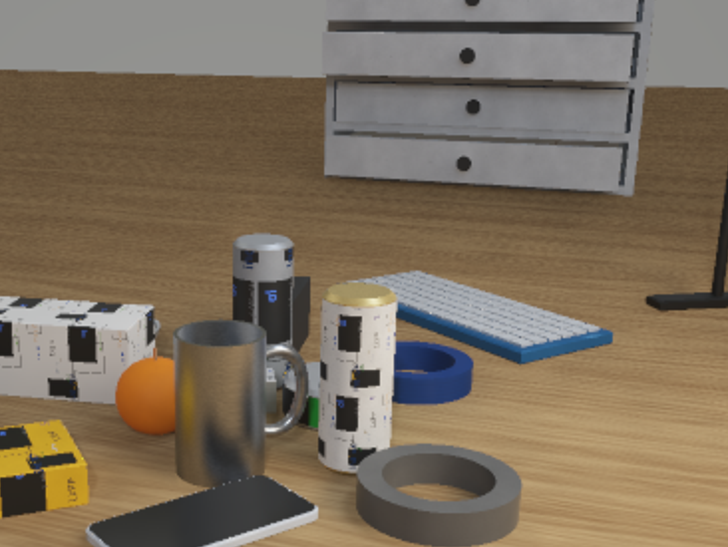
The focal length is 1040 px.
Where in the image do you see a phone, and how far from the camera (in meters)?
(199, 526), 0.654 meters

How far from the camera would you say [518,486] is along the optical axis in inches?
27.57

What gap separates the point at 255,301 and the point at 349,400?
187 mm

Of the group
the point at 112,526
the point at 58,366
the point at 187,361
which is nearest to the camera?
the point at 112,526

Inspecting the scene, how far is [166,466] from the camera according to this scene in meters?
0.758

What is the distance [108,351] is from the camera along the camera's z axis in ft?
2.825

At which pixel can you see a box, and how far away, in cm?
(26, 470), 66.9 cm

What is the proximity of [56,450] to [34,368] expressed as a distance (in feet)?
0.619

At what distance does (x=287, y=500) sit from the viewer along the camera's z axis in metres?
0.696

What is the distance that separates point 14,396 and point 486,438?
1.323ft

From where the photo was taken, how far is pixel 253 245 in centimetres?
88.6

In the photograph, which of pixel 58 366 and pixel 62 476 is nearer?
pixel 62 476

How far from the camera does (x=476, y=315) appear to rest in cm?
112.4

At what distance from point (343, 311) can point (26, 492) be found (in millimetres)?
247

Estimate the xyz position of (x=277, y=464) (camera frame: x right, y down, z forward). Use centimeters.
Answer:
(-6.4, 14.2, 77.1)

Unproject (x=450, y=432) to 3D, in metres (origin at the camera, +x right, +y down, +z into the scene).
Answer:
(0.069, 0.128, 0.848)

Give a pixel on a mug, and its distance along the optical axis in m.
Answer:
(227, 400), 0.712 m

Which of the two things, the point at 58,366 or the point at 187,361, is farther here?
the point at 58,366

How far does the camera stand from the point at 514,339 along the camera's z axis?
1050 mm

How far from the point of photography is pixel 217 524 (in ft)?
2.158
